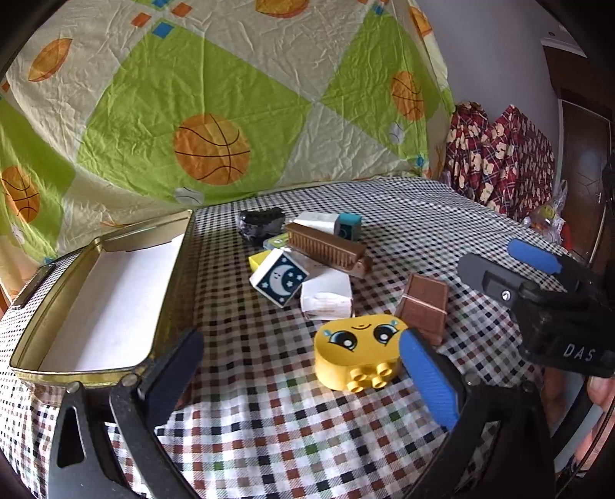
grip width for the brown bar located at (x=331, y=250) (mm): 28
nearer item, the yellow toy block located at (x=253, y=258) vs the basketball-print sheet located at (x=137, y=109): yellow toy block
farther from lens, the gold tin or the yellow face block located at (x=357, y=351): gold tin
